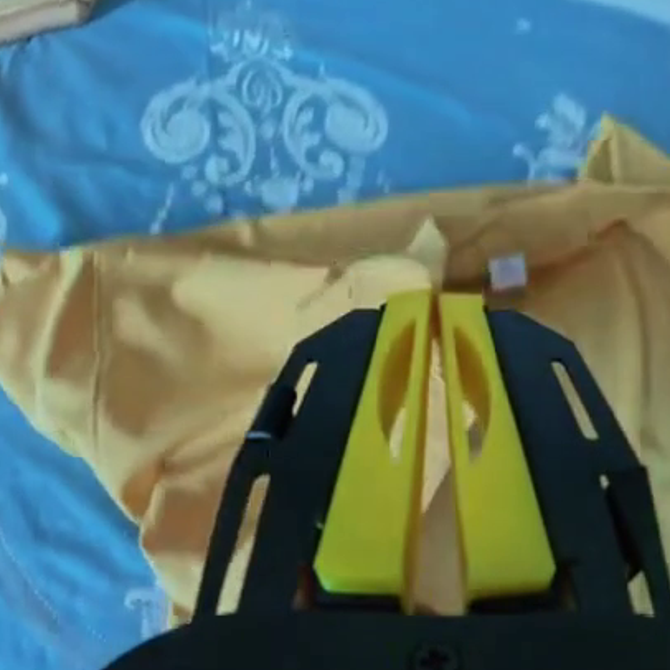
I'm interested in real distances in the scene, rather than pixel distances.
As the crow flies, the point at (142, 193) to the point at (27, 368) is six inches.
The Euclidean distance from the point at (520, 246) to the point at (319, 210) measures six inches.
The camera's distance to the point at (611, 76) comes out to eighteen inches.
In camera coordinates, the point at (129, 43) has a depth of fifteen inches.
In the real scene, the point at (611, 76) and the point at (561, 251) are separated by twelve inches, point to point.
Relative to the camera, the point at (319, 210) sits at a depth of fourteen inches.
In this image, the depth of the point at (561, 251) is roughly fourteen inches.
The point at (142, 193) lies at roughly thirteen inches from the camera.
